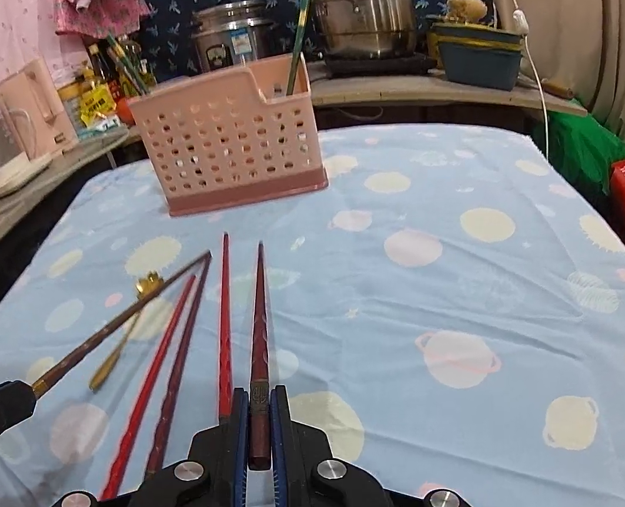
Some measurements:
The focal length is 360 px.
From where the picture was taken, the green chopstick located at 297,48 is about 0.35 metres away.
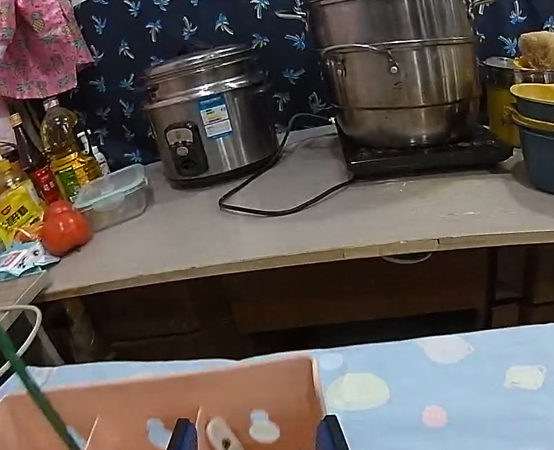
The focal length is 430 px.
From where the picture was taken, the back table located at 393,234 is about 0.52 metres away.
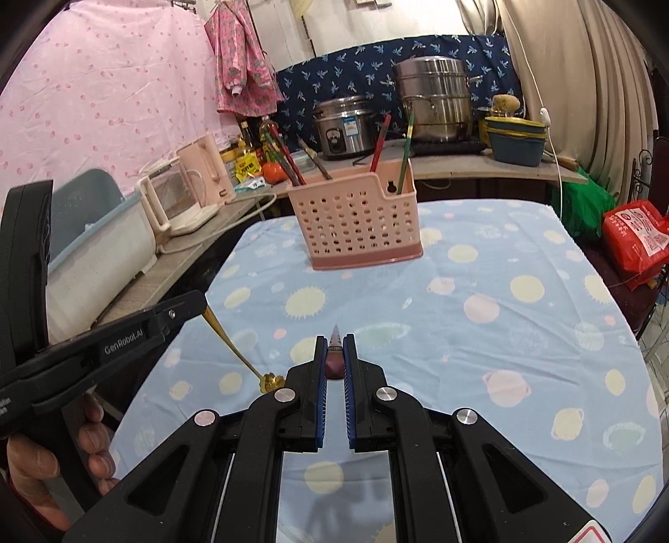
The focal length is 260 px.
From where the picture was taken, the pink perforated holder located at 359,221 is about 0.37 metres away.
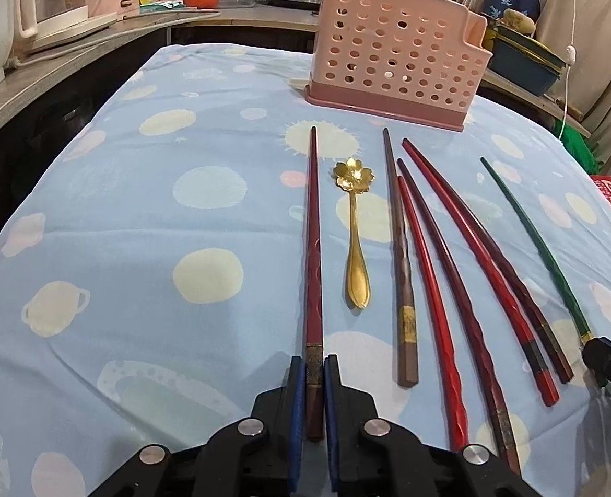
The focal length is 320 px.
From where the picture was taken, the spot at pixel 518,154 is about 0.32 metres away.
